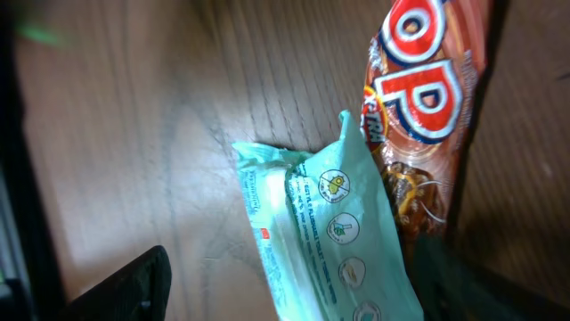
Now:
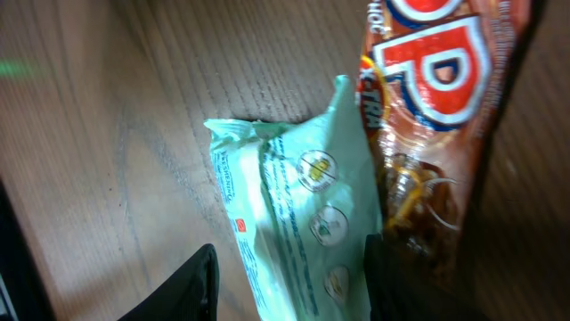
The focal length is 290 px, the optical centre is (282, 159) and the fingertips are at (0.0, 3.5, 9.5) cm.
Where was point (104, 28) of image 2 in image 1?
[173, 11]
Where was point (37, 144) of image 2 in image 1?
[77, 112]
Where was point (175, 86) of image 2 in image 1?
[240, 70]
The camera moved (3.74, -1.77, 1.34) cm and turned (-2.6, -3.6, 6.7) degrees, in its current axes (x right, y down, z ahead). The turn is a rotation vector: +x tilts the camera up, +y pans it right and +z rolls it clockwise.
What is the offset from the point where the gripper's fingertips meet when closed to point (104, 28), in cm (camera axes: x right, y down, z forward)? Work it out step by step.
In image 1: (173, 11)
Lens distortion: small
Corrected for the turn = (173, 11) rotated by (2.6, 3.6, -6.7) degrees = (174, 11)
Shift in x = 174 - 104 = 70 px
Pixels from centre = 174 - 282 = -108 px
Depth = (focal length * move right - pixels from centre * move ahead) / shift = (290 * 3.74 - (-108) * 1.34) / 70 = (1084.6 - (-144.72)) / 70 = 1229.32 / 70 = 17.6 cm
Right of the camera = (x - centre x) * depth / focal length = (104 - 282) * 17.6 / 290 = -10.8 cm
Down from the camera = (y - centre y) * depth / focal length = (28 - 159) * 17.6 / 290 = -8.0 cm
Offset = (right, down, depth) - fingertips = (-10.8, -8.0, 17.6) - (0.0, 3.5, 9.5) = (-10.8, -11.5, 8.1) cm
Is that point where the fingertips would close? no
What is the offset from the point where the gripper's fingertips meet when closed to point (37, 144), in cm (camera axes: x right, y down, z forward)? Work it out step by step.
In image 1: (77, 112)
Lens distortion: small
Corrected for the turn = (77, 112) rotated by (2.6, 3.6, -6.7) degrees = (97, 123)
Shift in x = 97 - 37 = 60 px
Pixels from centre = 97 - 282 = -185 px
Depth = (focal length * move right - pixels from centre * move ahead) / shift = (290 * 3.74 - (-185) * 1.34) / 60 = (1084.6 - (-247.9)) / 60 = 1332.5 / 60 = 22.2 cm
Right of the camera ~ -19.0 cm
Down from the camera ~ -1.1 cm
Offset = (right, down, depth) - fingertips = (-19.0, -1.1, 22.2) - (0.0, 3.5, 9.5) = (-19.0, -4.6, 12.7) cm
Is that point where the fingertips would close? no
